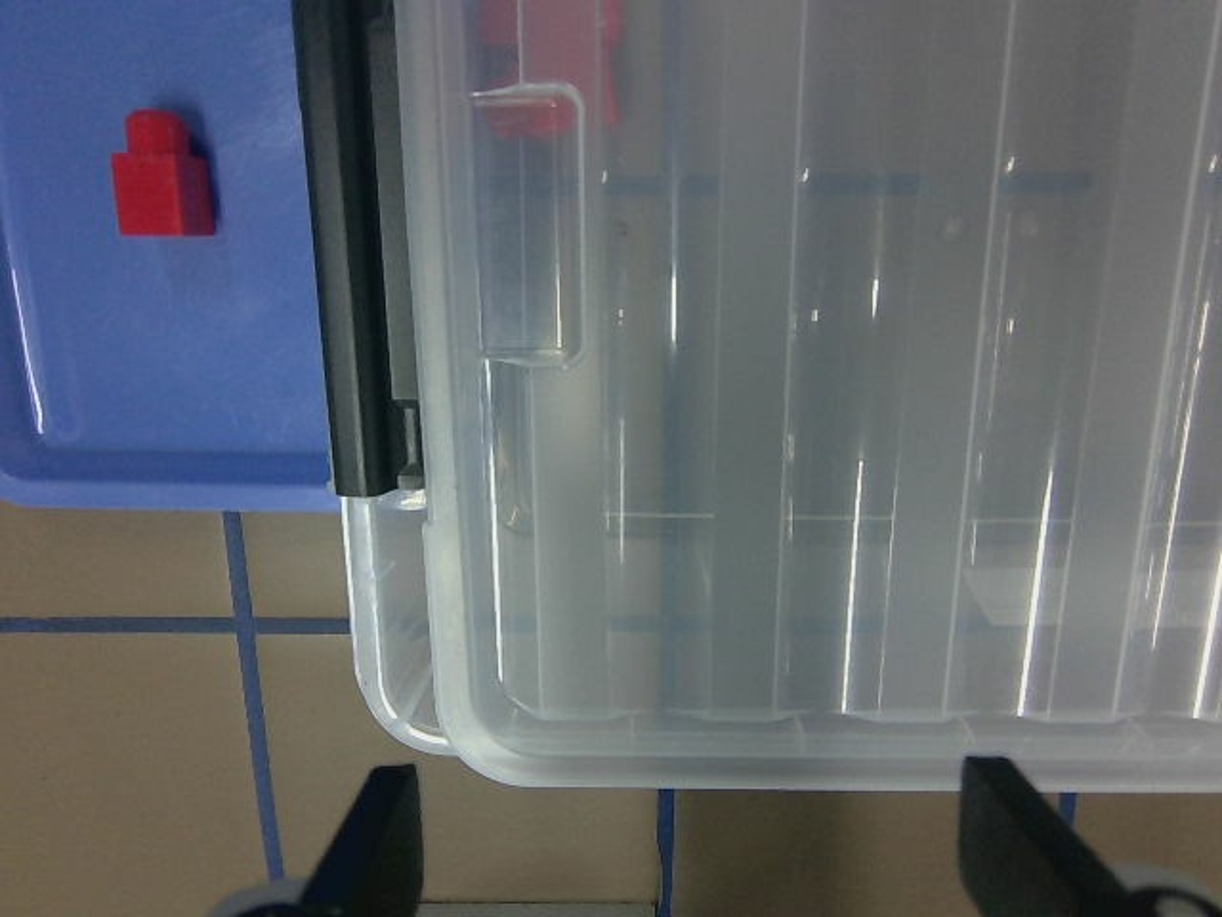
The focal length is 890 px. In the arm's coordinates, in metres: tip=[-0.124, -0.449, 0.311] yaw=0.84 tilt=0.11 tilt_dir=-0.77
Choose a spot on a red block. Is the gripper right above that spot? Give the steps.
Red block: at (163, 195)
Where the gripper would land: (644, 436)
Error right in the picture: about -0.223 m
Error up in the picture: about 0.126 m
Picture right, in the arm's axes = (cos(yaw), sin(yaw)) = (cos(0.84), sin(0.84)) = (0.667, 0.745)
Picture up, in the arm's axes = (-sin(yaw), cos(yaw)) = (-0.745, 0.667)
Move = error right * picture right + error up * picture up = -0.223 * (0.667, 0.745) + 0.126 * (-0.745, 0.667) = (-0.243, -0.082) m
Goal = tip + move = (-0.124, -0.449) + (-0.243, -0.082) = (-0.367, -0.531) m
Length of the move = sqrt((-0.243)^2 + (-0.082)^2) = 0.256 m
Lined up (within 0.02 m)? 0.256 >= 0.02, so no
